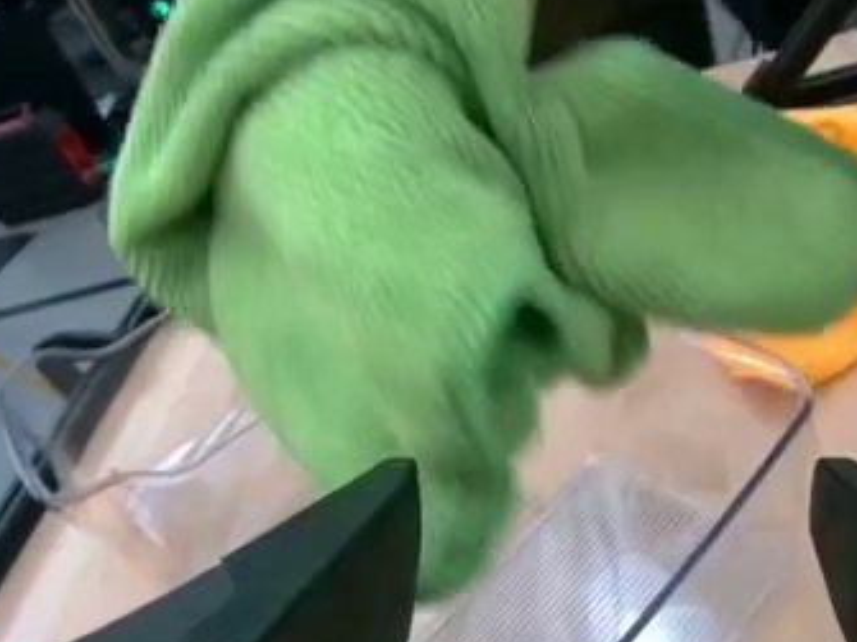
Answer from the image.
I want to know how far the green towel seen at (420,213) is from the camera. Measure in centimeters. 11.9
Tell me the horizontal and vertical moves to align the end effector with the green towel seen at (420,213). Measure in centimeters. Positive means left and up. [+2.8, +3.5]
